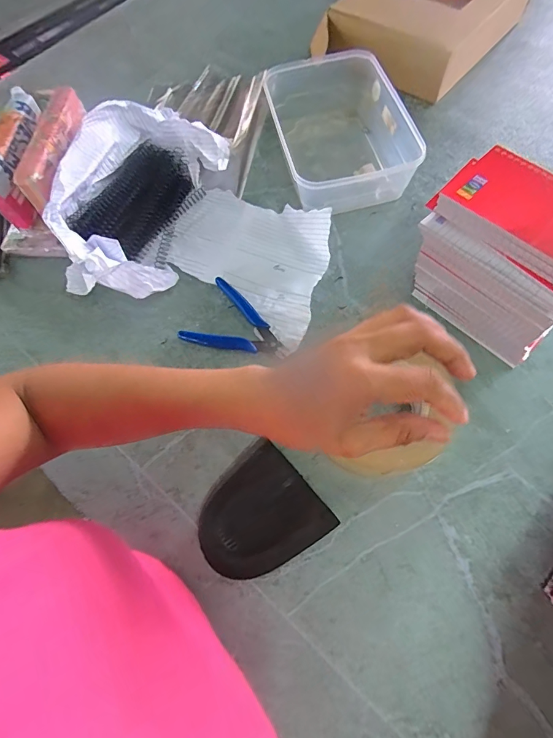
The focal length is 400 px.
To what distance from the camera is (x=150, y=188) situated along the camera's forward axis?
51.0 centimetres

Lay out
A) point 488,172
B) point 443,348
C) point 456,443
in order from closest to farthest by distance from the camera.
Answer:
point 443,348 → point 488,172 → point 456,443

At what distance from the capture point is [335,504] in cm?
38.3

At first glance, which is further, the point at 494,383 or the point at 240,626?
the point at 494,383

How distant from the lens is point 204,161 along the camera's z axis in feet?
1.719

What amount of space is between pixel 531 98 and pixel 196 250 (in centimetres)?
55.1

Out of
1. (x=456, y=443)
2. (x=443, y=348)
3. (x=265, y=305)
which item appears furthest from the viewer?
(x=265, y=305)

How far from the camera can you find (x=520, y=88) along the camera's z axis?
59.2 cm

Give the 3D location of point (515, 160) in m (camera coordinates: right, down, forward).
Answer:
(0.214, -0.187, 0.352)

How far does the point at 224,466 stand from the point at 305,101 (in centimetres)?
53.5

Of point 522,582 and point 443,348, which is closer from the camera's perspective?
point 443,348

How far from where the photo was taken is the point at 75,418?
29.0 cm

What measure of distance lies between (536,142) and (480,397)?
1.337 feet

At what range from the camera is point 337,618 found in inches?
13.95

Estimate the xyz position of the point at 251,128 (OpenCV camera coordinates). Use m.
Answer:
(-0.038, -0.371, 0.595)

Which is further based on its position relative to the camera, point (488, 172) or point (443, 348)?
point (488, 172)

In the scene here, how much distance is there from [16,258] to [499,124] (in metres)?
0.700

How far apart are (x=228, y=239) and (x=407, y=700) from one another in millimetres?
491

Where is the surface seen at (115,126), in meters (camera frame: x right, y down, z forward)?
(-0.207, -0.312, 0.493)

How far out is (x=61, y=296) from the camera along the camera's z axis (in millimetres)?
497

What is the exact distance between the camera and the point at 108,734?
0.180 m

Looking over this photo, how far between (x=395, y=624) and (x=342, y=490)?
0.109 m

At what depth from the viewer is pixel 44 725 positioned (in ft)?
0.552
